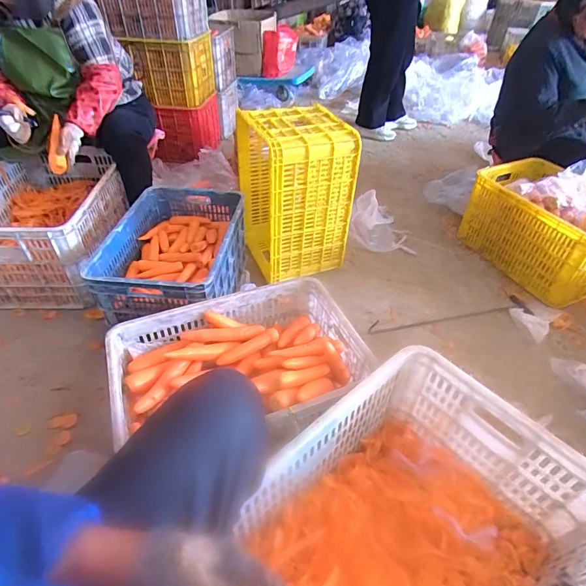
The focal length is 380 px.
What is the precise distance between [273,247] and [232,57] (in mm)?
1711

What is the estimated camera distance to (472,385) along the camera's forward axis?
0.74 metres

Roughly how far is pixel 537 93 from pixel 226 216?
141.5 cm

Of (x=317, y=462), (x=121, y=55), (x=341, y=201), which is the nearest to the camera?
(x=317, y=462)

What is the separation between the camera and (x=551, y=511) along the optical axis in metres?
0.71

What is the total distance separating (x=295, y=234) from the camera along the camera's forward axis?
1.30m

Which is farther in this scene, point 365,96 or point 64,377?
point 365,96

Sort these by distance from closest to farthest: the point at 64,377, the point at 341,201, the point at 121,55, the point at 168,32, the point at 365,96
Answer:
the point at 64,377 → the point at 341,201 → the point at 121,55 → the point at 168,32 → the point at 365,96

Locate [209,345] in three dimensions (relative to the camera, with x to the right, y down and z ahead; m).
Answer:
(-0.196, 0.123, 0.896)

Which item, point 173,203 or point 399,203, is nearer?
point 173,203

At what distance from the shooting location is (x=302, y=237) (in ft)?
4.33

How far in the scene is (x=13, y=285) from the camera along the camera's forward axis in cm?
121.2

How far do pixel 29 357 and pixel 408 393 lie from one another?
1094 mm

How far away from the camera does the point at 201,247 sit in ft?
4.12

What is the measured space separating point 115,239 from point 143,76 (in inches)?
39.35

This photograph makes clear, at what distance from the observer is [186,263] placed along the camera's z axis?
4.019 ft

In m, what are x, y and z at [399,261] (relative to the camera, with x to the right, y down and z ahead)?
(0.433, -0.129, 1.567)

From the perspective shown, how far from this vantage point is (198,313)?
0.93 m

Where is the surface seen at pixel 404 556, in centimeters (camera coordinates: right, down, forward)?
(20.0, 47.3, 68.7)

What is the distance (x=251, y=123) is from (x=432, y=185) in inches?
44.34

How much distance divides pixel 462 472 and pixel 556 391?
0.49 metres

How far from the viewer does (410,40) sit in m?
2.22

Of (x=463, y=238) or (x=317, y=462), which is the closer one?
(x=317, y=462)
